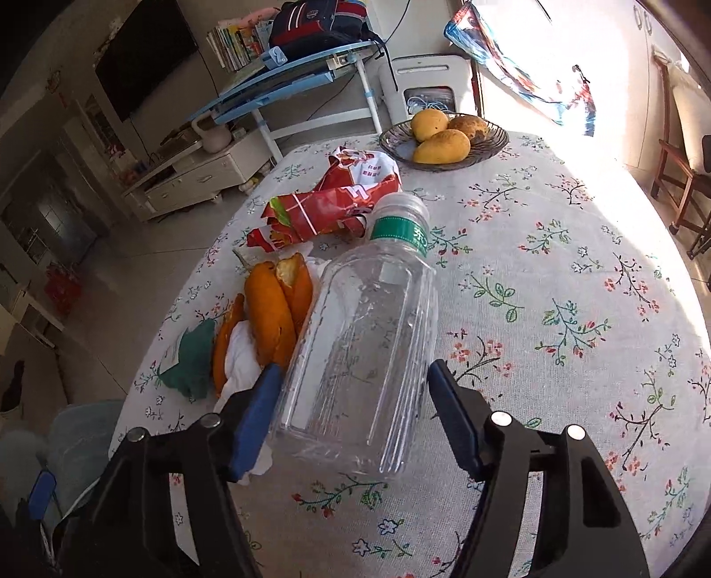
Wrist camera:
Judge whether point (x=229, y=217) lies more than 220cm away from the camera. No
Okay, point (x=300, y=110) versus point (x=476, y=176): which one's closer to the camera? Point (x=476, y=176)
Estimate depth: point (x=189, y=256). 118.4cm
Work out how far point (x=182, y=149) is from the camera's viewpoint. 115.9cm
